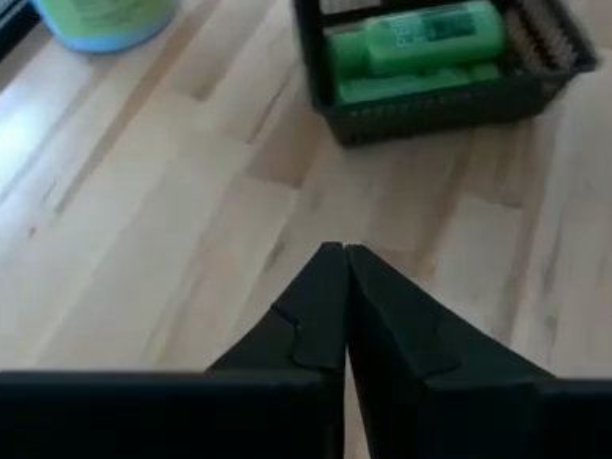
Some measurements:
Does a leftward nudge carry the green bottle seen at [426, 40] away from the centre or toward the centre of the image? Toward the centre
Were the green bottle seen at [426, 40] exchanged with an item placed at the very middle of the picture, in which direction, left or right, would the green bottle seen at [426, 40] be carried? Left
